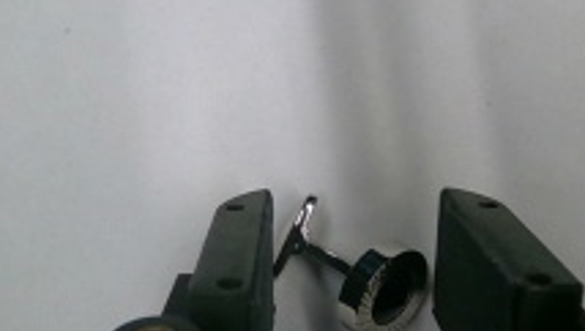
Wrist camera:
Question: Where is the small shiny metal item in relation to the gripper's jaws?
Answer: The small shiny metal item is between the two dark jaws of the gripper.

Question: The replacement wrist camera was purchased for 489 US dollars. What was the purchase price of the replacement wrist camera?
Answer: 489 US dollars

Question: the point at 15,28 or the point at 370,263 nearer to camera
Answer: the point at 370,263

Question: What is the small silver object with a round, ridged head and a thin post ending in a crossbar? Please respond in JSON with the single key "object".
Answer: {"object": "cufflink"}

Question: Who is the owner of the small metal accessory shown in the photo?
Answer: The photo cannot tell.

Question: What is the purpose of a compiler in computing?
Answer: A compiler translates source code written in a programming language into another form, such as machine code, that a computer can execute.

